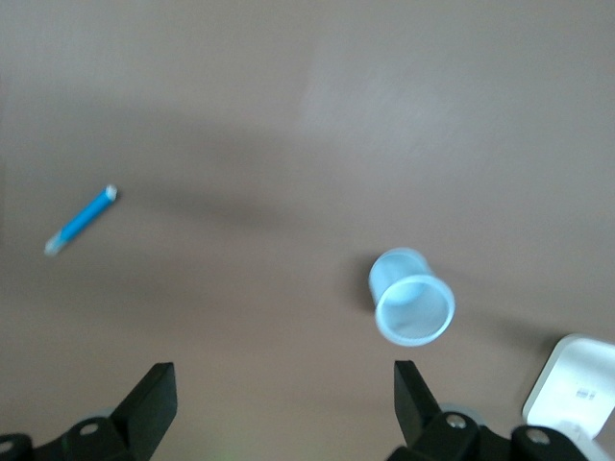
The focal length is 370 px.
Of the left or right border of the picture, which does the blue cup sit nearer to?
Answer:
right
Would the blue cup be on the left or right hand side of a person looking over the camera's shoulder?
Answer:
right
